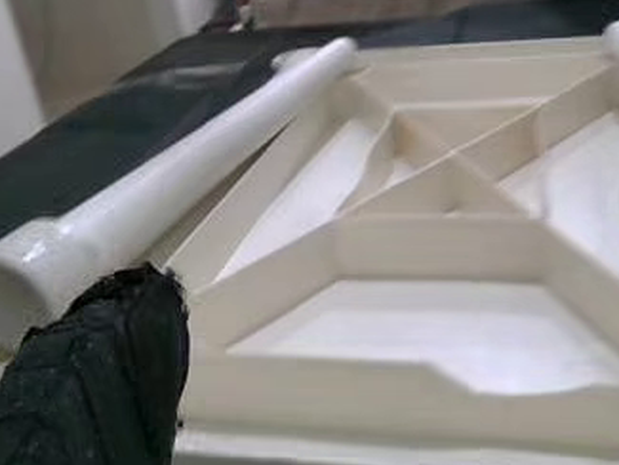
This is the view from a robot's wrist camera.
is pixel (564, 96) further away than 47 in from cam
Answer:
No
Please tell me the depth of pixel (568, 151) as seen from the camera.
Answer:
18.9 in
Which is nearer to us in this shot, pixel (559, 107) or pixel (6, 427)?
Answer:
Pixel (6, 427)
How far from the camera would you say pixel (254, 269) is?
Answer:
14.0 in
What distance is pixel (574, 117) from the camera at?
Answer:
20.0 in
